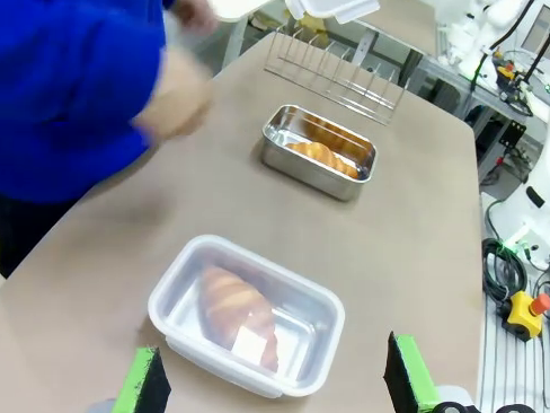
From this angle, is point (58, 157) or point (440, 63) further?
point (440, 63)

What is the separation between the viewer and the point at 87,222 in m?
0.491

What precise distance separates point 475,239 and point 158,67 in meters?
0.612

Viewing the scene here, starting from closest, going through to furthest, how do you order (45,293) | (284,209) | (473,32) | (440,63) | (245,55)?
(45,293) < (284,209) < (245,55) < (440,63) < (473,32)

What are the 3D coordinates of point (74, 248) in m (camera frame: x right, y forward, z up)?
(-0.246, 0.460, -0.049)

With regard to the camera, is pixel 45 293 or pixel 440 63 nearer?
pixel 45 293

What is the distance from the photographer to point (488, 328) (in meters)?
0.738

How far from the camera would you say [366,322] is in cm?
50.9

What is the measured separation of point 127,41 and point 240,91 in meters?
0.474

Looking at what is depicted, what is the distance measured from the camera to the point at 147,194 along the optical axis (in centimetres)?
55.0

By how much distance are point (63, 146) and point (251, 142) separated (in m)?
0.322

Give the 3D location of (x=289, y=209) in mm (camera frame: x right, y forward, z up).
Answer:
(21, 606, -4)

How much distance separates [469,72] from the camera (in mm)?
1726

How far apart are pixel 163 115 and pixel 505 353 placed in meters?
0.769

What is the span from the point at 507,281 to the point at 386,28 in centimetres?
131.9

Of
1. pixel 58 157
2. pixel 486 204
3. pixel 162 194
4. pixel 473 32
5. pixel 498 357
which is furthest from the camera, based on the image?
pixel 473 32

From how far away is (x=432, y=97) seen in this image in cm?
251.2

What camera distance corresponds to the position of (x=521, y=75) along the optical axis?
1988 mm

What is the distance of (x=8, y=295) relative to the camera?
0.391 m

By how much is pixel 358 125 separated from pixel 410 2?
6.514 feet

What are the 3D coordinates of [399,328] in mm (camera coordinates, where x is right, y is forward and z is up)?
(168, 516, -163)

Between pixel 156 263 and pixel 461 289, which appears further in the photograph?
pixel 461 289

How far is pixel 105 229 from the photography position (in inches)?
19.40
